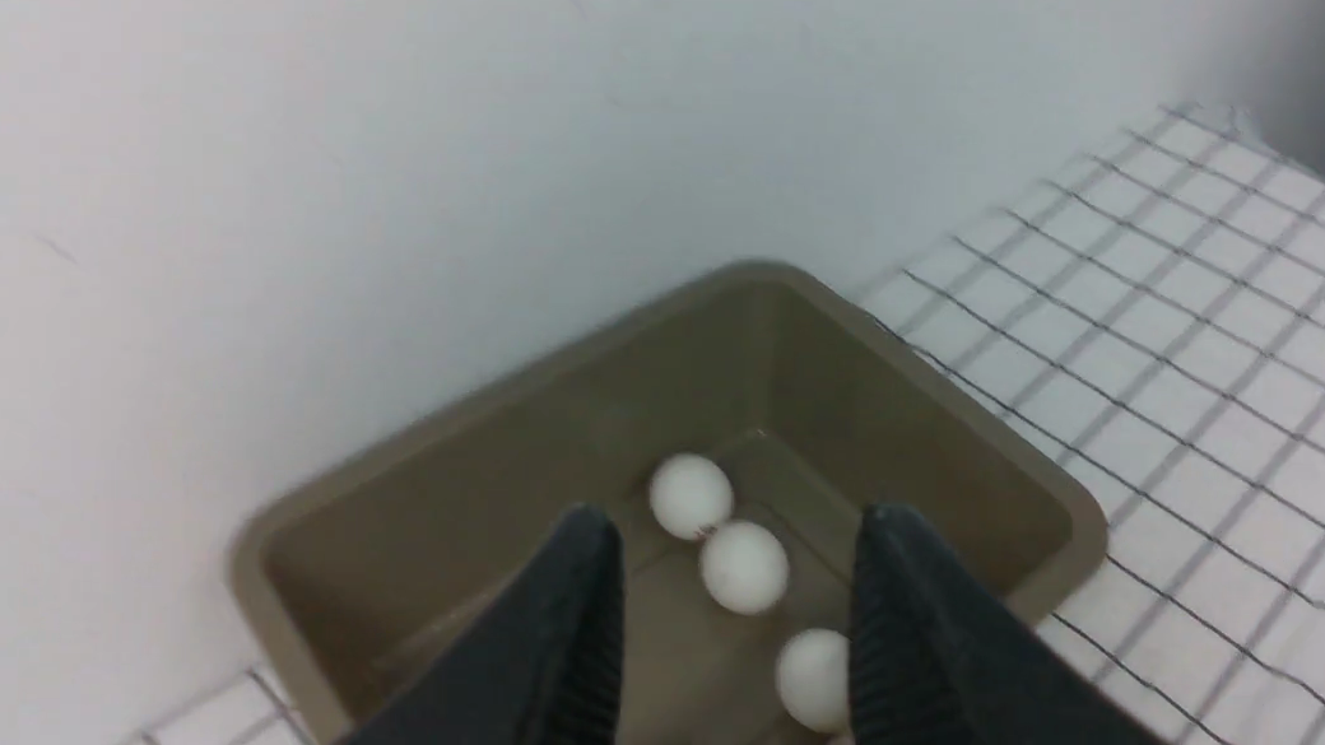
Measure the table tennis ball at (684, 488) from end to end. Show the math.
Actual size ~ 3.9 cm
Endpoints: (664, 463), (715, 527)
Size in pixels = sqrt((715 - 664)**2 + (527 - 463)**2) = 82 px
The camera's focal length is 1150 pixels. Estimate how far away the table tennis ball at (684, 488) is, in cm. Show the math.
Depth = focal length * actual size / size in pixels = 1150 * 3.9 / 82 = 54.7 cm
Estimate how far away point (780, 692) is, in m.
0.494
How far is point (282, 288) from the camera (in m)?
0.430
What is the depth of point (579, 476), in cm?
56.0
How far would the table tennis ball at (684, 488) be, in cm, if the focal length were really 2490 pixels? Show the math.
Depth = focal length * actual size / size in pixels = 2490 * 3.9 / 82 = 118.4 cm
